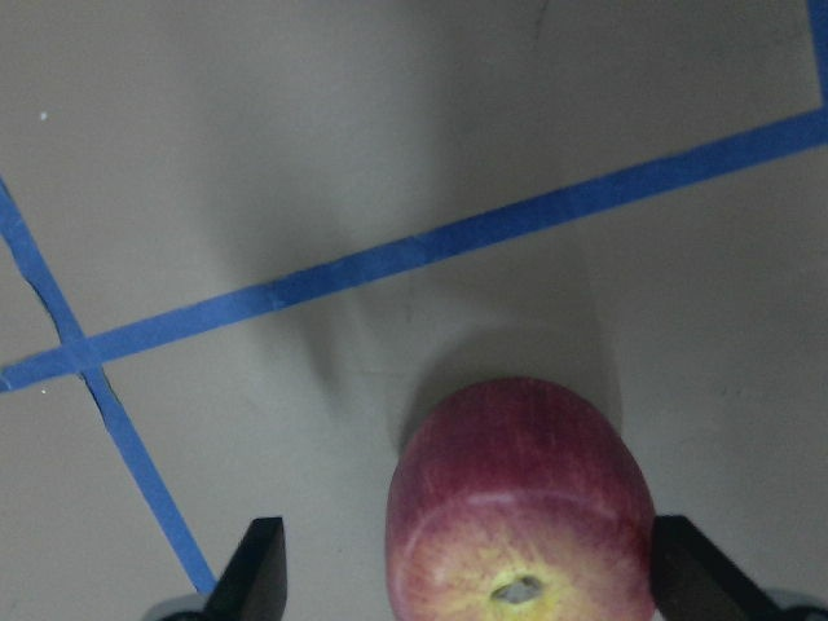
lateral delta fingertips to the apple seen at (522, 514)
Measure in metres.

Right 0.012 m.

